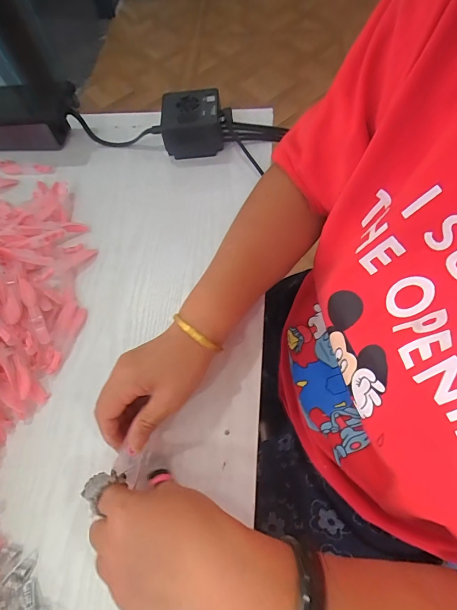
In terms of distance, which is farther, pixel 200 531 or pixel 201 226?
pixel 201 226

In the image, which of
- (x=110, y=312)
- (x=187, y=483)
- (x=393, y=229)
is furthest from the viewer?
(x=110, y=312)

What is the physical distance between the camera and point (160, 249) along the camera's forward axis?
0.428 meters

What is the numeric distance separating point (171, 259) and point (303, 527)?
353 millimetres

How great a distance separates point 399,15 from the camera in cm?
22.2

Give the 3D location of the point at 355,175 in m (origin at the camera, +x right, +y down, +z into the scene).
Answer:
(0.094, -0.096, 0.264)

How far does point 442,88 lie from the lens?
19.5 cm

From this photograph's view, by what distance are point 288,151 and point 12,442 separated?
15.14 inches

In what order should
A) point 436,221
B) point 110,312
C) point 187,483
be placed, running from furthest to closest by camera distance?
point 110,312 → point 187,483 → point 436,221

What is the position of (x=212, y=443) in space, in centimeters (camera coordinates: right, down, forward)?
(-1.4, 12.6, 32.5)

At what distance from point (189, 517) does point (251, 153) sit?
445 millimetres

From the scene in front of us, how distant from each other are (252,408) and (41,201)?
1.209 ft

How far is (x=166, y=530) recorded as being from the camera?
228mm

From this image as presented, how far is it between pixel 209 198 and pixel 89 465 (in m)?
0.333

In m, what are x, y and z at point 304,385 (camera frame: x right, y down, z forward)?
(0.083, 0.088, 0.387)

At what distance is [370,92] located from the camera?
0.241m

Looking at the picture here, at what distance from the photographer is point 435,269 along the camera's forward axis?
0.229 meters

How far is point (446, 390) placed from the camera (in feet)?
0.708

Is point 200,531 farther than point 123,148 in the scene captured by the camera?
No

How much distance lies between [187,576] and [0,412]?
0.248 metres

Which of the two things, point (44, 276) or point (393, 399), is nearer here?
point (393, 399)

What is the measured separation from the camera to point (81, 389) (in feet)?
1.190

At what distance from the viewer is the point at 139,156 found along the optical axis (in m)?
0.501
